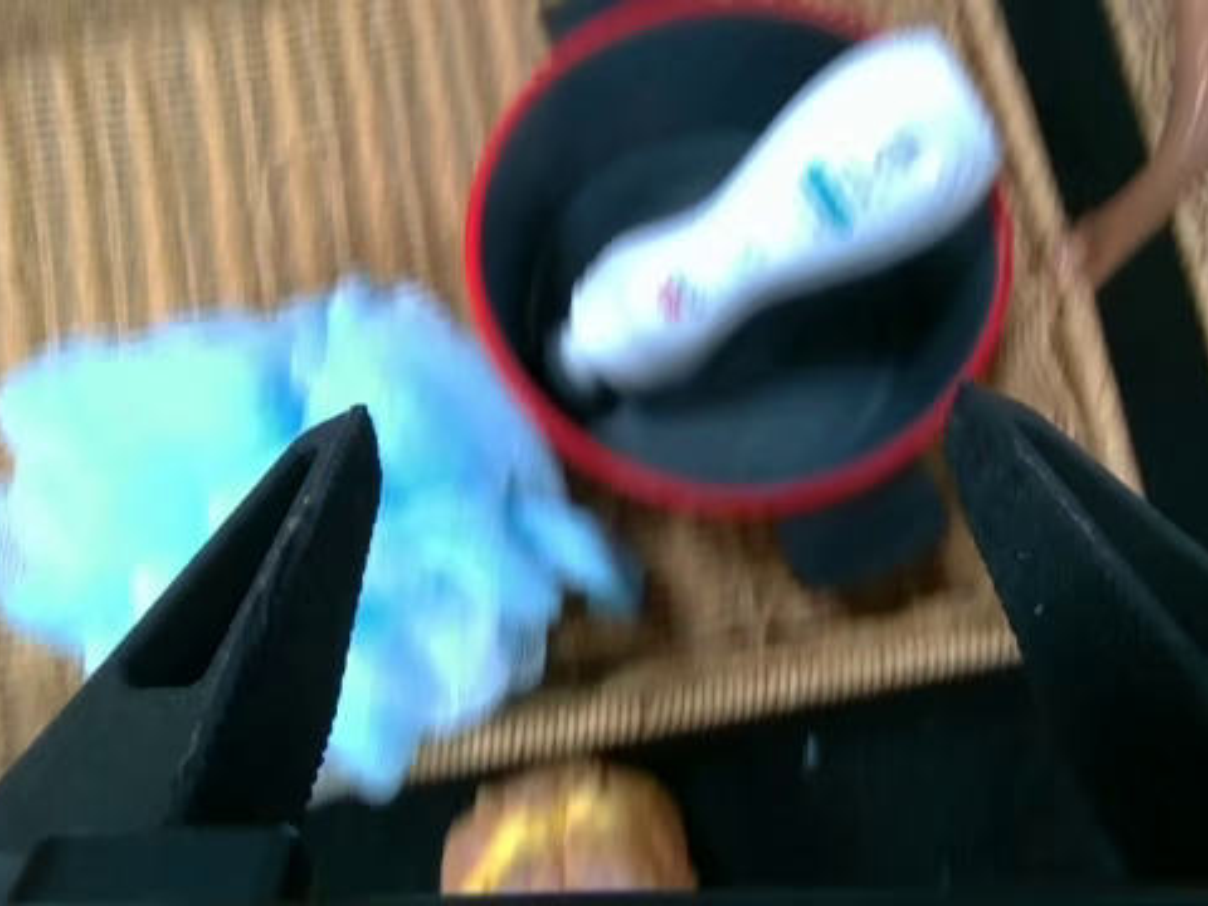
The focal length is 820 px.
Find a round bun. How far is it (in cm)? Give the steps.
Pixel: (570, 829)
Opposite edges: (450, 830), (679, 825)
Size in pixels = √((679 - 450)² + (830 - 825)²) = 229 px
Actual size ≈ 7.2 cm
Depth = focal length × actual size / size in pixels = 820 × 7.2 / 229 = 25.8 cm
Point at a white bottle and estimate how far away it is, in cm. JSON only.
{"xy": [866, 174], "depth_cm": 19.5}
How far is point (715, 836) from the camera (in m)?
0.27
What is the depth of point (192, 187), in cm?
30.3
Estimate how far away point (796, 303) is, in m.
0.27
